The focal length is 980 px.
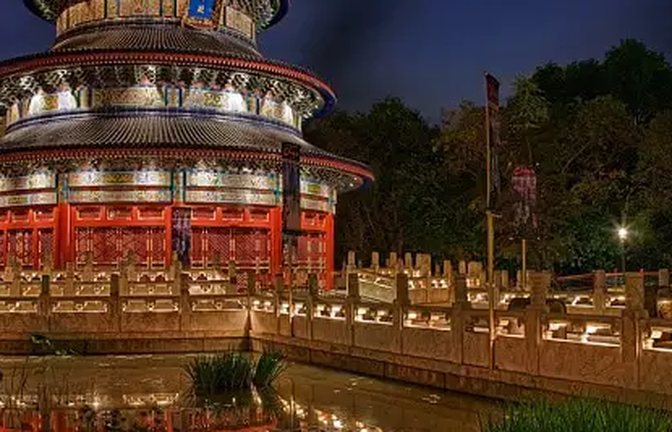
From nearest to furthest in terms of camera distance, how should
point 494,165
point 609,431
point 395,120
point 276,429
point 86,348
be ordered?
1. point 609,431
2. point 276,429
3. point 494,165
4. point 86,348
5. point 395,120

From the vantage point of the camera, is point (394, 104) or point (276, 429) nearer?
point (276, 429)

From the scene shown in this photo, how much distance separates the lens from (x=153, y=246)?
34953mm

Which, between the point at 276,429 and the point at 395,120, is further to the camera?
the point at 395,120

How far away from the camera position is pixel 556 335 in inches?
630

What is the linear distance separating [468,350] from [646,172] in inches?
1185

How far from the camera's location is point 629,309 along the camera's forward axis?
14046 millimetres

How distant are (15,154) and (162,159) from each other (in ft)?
17.2

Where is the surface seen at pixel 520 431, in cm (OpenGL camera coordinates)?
(183, -214, -997)

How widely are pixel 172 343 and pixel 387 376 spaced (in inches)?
274

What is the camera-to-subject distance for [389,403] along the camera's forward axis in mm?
16408

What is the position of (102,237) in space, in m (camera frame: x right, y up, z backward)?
(-8.38, -0.76, -35.01)

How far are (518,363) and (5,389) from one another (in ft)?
30.5

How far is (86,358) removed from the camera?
23028mm

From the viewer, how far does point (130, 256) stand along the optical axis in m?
28.9

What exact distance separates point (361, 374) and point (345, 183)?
22.0 meters

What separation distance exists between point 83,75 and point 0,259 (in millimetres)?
7687

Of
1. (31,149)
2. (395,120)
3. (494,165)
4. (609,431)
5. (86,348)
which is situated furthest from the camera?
(395,120)

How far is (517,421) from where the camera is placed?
10.0 m

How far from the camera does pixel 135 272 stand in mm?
28231

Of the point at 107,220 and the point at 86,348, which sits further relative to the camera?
the point at 107,220

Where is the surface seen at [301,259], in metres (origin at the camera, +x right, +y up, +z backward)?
(-1.33, -1.70, -38.31)

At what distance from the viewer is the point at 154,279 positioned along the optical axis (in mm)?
28809
